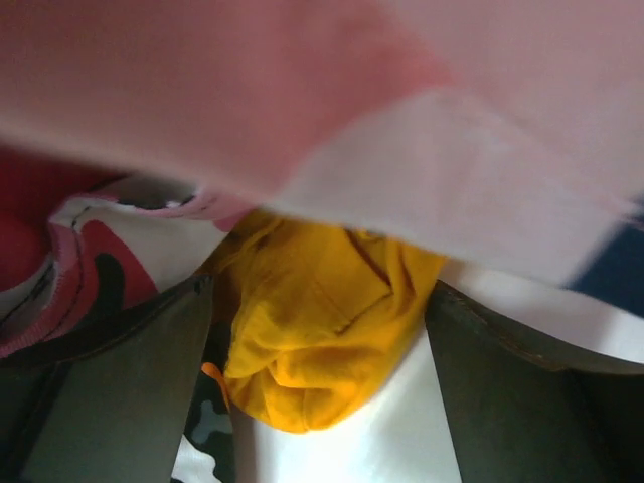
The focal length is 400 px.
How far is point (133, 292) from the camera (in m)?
0.125
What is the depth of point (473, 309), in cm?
11.1
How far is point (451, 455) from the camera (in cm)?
13.5
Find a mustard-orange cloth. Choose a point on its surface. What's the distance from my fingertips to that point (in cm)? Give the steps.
Where the fingertips would meet: at (316, 288), depth ≈ 14.9 cm
Mustard-orange cloth: at (329, 299), depth ≈ 15.3 cm
Forward = object depth - fingertip depth = 15.3 - 14.9 = 0.4 cm
Right of the fingertips ≈ 0.5 cm
Down from the fingertips ≈ 0.5 cm
Distance = √(forward² + right² + down²) = √(0.4² + 0.5² + 0.5²) = 0.8 cm
